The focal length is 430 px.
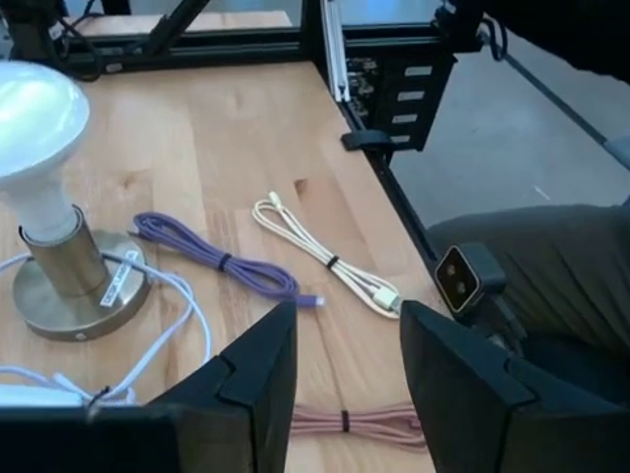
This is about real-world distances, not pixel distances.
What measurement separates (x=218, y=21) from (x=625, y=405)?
847 mm

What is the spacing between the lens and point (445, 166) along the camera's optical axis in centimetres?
178.8

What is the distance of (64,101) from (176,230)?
0.548ft

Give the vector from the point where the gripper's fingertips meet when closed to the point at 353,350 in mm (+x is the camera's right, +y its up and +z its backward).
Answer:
(21, -67, -218)

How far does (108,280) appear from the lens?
32.6cm

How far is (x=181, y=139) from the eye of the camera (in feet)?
1.57

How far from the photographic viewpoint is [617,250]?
2.095ft

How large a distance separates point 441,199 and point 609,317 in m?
1.05

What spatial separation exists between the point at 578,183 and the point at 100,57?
187.8 cm

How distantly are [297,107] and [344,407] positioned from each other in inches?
14.80

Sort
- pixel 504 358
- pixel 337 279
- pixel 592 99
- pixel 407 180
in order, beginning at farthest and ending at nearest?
pixel 592 99 > pixel 407 180 > pixel 337 279 > pixel 504 358

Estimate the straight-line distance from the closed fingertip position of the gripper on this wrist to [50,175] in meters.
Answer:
0.20

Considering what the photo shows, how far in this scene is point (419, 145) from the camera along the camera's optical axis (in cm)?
79.5

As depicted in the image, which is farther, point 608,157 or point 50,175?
point 608,157

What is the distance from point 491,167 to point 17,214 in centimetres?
184.4

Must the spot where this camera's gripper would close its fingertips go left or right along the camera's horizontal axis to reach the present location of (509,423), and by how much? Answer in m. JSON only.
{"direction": "right", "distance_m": 0.019}

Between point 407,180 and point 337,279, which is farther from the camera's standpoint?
point 407,180

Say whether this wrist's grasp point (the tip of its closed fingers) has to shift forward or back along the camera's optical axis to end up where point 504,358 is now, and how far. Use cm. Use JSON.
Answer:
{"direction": "back", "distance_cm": 3.7}

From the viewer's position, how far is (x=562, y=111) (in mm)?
2176

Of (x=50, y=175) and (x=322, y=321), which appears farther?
(x=322, y=321)

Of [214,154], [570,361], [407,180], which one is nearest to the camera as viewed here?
[214,154]

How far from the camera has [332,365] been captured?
1.042 ft

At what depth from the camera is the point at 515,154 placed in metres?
1.89

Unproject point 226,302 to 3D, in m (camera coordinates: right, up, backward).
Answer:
(-0.072, -0.054, -0.345)

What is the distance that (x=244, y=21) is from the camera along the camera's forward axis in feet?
2.20

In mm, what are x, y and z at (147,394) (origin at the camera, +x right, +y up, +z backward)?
(-116, -110, -290)

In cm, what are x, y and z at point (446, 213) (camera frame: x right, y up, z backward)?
(49.3, 8.6, -160.2)
